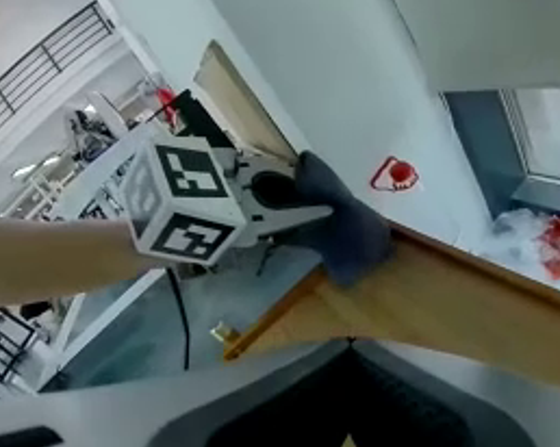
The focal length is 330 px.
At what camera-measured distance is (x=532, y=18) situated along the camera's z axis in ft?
0.744

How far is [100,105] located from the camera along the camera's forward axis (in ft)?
6.420

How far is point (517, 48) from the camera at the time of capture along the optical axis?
26.8cm

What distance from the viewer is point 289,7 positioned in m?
0.384

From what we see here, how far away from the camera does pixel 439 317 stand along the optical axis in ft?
0.987

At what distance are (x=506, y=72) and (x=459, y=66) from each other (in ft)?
0.251

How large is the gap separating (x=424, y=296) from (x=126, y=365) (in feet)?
1.367

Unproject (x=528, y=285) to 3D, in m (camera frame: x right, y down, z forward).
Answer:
(0.221, 0.063, 0.243)

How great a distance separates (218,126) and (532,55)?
0.549 meters

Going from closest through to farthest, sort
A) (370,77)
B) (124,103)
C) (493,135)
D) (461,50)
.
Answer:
(461,50) → (370,77) → (493,135) → (124,103)

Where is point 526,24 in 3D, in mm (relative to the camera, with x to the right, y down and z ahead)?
(248, -206, 239)

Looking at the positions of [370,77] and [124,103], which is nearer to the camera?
[370,77]

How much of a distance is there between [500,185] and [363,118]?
35.5 centimetres

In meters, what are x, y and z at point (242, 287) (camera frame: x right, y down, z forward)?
(-0.060, 0.100, 0.524)

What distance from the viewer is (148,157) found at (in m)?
0.247

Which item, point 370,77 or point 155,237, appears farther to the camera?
point 370,77

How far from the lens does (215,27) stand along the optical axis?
0.416 meters

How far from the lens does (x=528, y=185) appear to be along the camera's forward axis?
566 mm

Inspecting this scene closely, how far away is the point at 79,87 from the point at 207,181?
6533mm

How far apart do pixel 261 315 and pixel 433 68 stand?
17.06 inches

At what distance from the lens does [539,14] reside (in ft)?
0.712

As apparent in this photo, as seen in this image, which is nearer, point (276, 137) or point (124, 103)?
point (276, 137)

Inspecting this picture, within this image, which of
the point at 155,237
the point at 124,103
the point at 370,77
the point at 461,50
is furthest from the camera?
the point at 124,103
